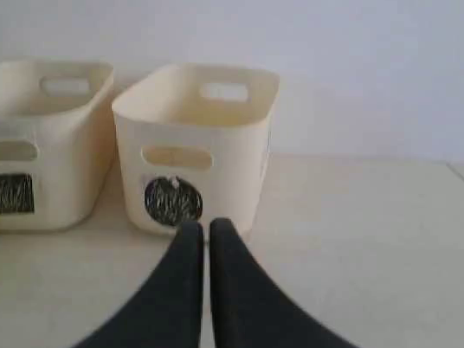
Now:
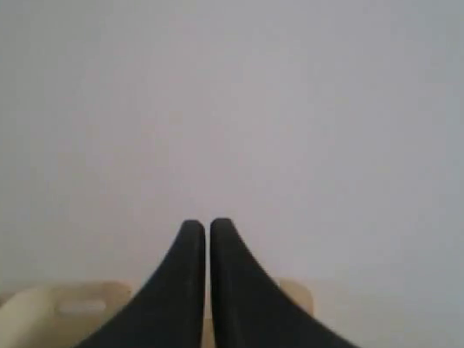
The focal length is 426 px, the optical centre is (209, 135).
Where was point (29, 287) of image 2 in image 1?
[13, 60]
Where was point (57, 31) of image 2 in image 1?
out of view
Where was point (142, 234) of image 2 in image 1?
[126, 14]
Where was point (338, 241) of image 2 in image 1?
[313, 37]
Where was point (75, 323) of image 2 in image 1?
[59, 98]
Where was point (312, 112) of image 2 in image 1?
out of view
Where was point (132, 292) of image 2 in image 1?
[114, 67]
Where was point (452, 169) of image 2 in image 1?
out of view
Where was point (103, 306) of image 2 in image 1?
[86, 86]
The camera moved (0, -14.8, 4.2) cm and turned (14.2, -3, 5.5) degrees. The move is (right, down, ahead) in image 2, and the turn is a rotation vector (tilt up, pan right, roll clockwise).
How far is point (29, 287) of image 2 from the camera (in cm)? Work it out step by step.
Same point in image 1: (13, 60)
Lens distortion: small
Without the rotation = (13, 60) rotated by (-14.2, 3, -5.5) degrees = (40, 184)
Parallax in y = 184 - 287 = -103 px
Pixels from centre = 184 - 135 = 49 px
Depth = (focal length * move down - pixels from centre * move ahead) / parallax = (426 * (-14.8) - 49 * 4.2) / (-103) = (-6304.8 - 205.8) / (-103) = -6510.6 / (-103) = 63.2 cm
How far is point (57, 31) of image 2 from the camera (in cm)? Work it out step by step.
Same point in image 1: out of view, so can't triangulate
Estimated depth ≈ 56.3 cm
